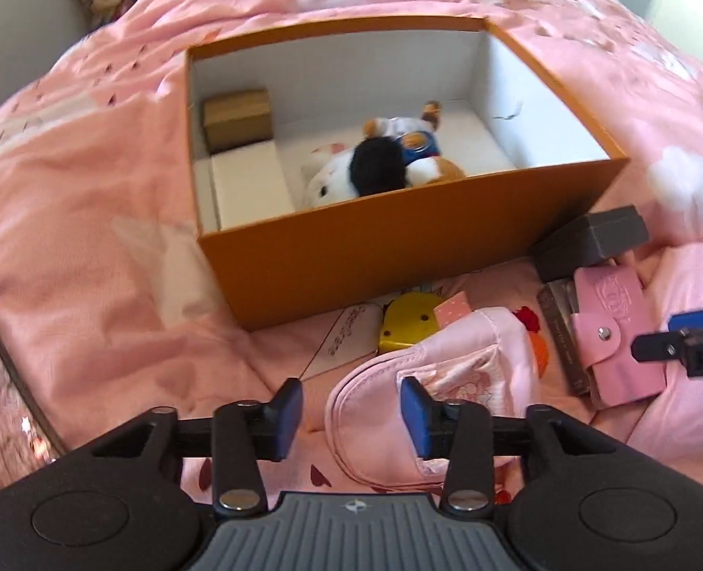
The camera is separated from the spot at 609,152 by 10 in.
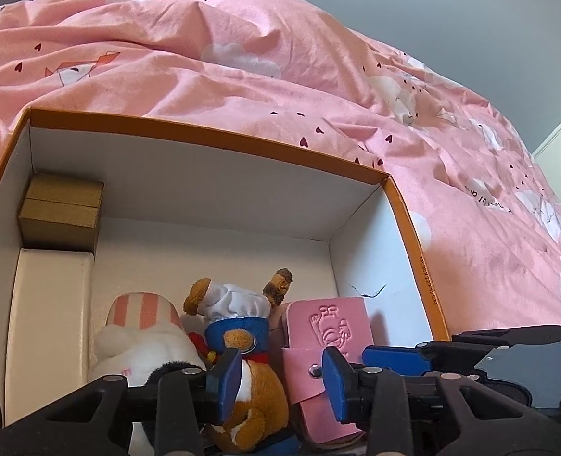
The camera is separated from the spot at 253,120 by 16 in.
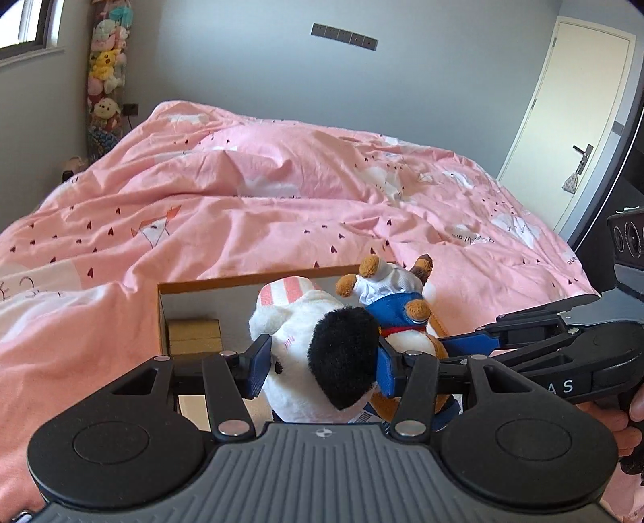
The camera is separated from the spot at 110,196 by 18 in.
